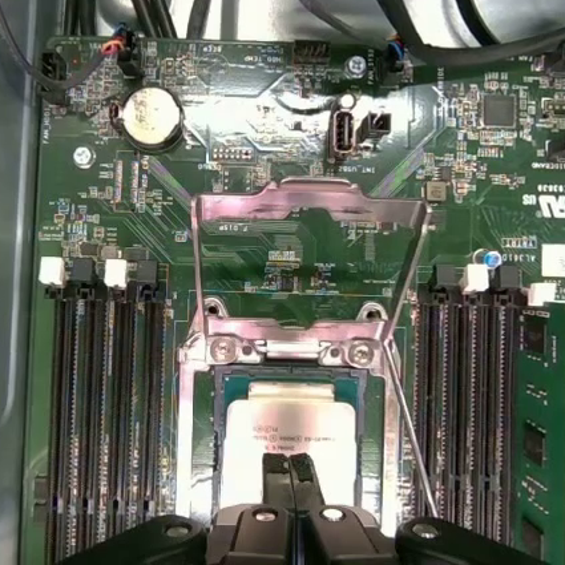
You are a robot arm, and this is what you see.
<question>How much distance separates the camera from the coin battery at (152, 117)? [millimeters]</question>
<answer>179 mm</answer>
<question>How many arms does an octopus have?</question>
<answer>An octopus has eight arms.</answer>
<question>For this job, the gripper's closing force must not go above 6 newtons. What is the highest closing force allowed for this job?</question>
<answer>6 newtons</answer>
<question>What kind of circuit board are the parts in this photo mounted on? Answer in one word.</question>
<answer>Motherboard</answer>
<question>How wide is the coin battery at (152, 117), for grasping purposes? [millimeters]</question>
<answer>21 mm</answer>
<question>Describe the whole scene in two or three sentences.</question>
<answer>A black gripper reaches in from the bottom edge over a green computer board. Its fingertips are at a processor in a socket whose metal frame is swung open, with black memory slots on both sides. A round coin battery sits at the upper left, and dark cables run along the top.</answer>
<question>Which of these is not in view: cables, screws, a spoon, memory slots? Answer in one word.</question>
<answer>Spoon</answer>
<question>So how far away from us is the cpu cover at (299, 190) in this picture? [millimeters]</question>
<answer>125 mm</answer>
